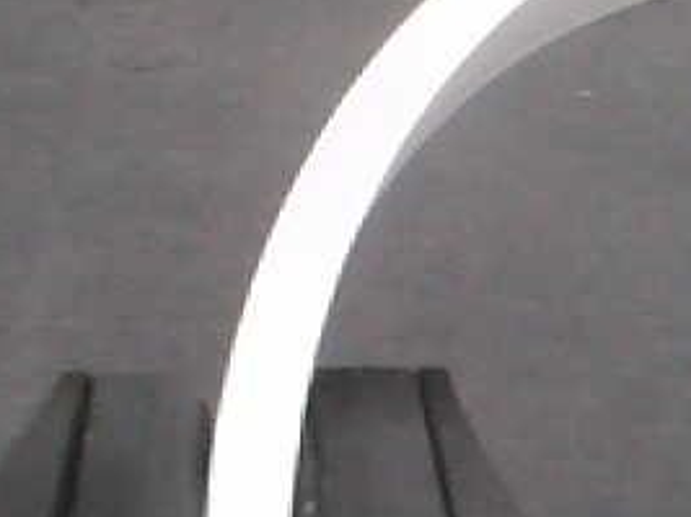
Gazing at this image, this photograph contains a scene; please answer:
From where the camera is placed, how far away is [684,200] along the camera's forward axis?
696 millimetres

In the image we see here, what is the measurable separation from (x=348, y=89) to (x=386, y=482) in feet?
2.27

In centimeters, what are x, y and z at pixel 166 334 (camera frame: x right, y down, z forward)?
(-8.0, 3.4, 57.9)

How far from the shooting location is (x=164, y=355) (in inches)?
22.42

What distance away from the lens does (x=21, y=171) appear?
68.0cm

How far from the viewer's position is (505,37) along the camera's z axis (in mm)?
136

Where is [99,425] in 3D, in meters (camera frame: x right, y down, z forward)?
(-0.018, 0.012, 0.097)

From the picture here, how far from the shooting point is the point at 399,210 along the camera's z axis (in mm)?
667

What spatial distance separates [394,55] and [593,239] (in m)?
0.55

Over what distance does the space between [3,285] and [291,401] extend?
52.8 cm

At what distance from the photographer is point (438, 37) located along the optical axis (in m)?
0.12

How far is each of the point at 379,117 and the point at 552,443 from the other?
17.23 inches

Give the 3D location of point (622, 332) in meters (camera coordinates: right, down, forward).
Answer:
(0.125, 0.032, 0.604)

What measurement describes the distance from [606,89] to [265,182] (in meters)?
0.24

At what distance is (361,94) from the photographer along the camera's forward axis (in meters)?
0.12

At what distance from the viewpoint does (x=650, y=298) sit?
0.63m

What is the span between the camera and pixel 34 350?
0.57 meters

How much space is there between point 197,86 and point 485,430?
31.4 centimetres
